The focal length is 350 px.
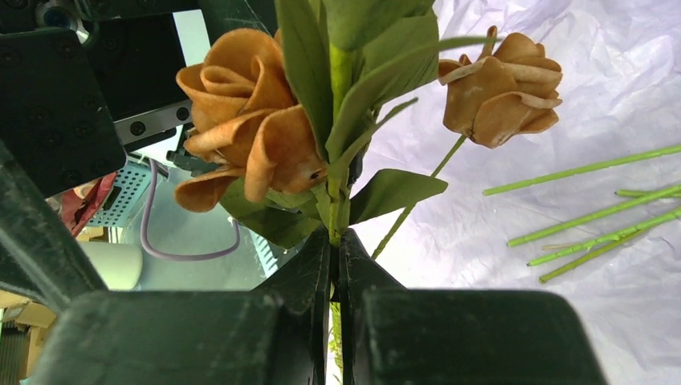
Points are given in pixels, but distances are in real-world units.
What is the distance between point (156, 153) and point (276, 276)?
0.38 metres

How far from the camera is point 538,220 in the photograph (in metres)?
0.29

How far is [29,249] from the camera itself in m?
0.06

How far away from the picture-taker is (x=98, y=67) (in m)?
0.13

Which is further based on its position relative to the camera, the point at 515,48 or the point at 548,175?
the point at 548,175

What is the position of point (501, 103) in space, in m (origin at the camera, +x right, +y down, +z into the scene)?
(0.055, -0.032, 0.120)

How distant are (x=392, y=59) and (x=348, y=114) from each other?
16 millimetres

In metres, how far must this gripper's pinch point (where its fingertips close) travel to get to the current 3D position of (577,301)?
0.23

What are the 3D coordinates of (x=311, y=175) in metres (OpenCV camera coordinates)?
(-0.009, -0.006, 0.105)

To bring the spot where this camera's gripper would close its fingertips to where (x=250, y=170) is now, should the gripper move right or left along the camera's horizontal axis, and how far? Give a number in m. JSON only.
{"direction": "left", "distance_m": 0.023}

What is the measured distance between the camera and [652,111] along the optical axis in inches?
10.24

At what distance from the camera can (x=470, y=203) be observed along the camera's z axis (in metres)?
0.33

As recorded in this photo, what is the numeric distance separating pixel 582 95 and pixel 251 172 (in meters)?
0.31

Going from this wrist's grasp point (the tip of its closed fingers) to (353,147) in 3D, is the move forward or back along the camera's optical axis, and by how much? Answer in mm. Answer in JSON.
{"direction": "back", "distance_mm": 51}

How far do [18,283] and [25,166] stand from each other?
4.8 cm

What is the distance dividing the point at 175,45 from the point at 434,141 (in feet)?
0.93

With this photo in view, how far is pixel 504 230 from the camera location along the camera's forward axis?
0.31 m

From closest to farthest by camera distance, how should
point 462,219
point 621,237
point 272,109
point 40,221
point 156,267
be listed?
point 40,221 → point 272,109 → point 621,237 → point 462,219 → point 156,267

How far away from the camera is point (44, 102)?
0.11 metres

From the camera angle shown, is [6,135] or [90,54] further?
[90,54]

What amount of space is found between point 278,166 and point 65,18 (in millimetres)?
95

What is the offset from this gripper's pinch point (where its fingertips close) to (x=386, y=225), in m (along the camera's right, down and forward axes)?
(0.052, 0.018, 0.233)

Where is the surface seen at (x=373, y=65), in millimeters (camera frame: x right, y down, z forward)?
(7, -31, 83)

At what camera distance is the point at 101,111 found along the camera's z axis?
121mm

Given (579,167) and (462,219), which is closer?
(579,167)

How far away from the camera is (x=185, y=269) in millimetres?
625

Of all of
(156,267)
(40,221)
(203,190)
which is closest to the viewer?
(40,221)
